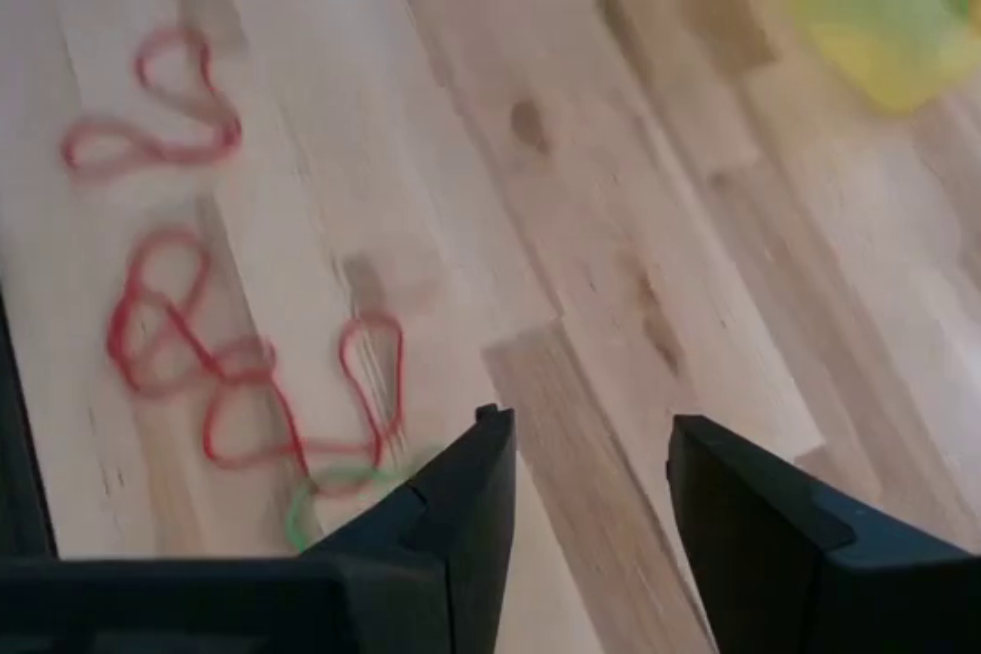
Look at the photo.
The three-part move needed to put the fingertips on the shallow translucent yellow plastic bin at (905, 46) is 19.9 cm right, 9.0 cm up and 28.1 cm forward.
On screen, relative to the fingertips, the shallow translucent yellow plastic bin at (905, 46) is higher.
